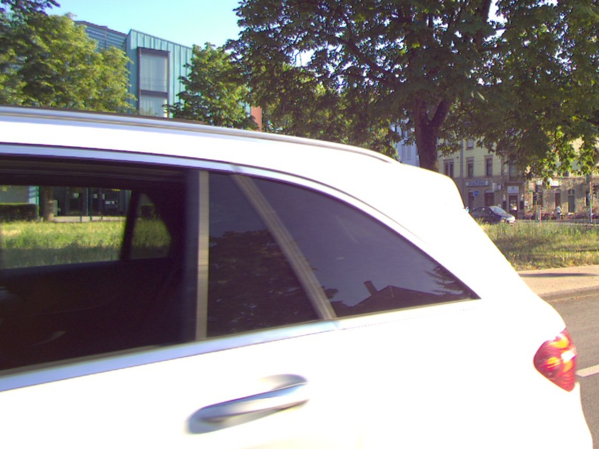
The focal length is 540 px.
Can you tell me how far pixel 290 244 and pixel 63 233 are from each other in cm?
95

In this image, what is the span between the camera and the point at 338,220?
182 centimetres

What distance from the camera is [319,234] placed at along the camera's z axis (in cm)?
225

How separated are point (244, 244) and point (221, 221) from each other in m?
0.41

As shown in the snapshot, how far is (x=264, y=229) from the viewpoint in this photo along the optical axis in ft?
8.81

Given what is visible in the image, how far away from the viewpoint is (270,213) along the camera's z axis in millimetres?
2446

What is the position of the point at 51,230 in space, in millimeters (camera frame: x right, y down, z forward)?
(-949, 17, 2294)

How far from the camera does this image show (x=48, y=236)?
2340 millimetres

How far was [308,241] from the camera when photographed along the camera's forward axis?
107 inches

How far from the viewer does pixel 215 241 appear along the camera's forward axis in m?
2.64

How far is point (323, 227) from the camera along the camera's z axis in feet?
7.59

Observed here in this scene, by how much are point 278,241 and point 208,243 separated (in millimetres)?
334

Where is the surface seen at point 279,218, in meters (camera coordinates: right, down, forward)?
(-0.09, -0.03, 2.66)

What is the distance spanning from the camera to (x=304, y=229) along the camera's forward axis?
2.56 meters

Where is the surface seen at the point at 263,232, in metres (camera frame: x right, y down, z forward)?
(-0.17, 0.03, 2.74)
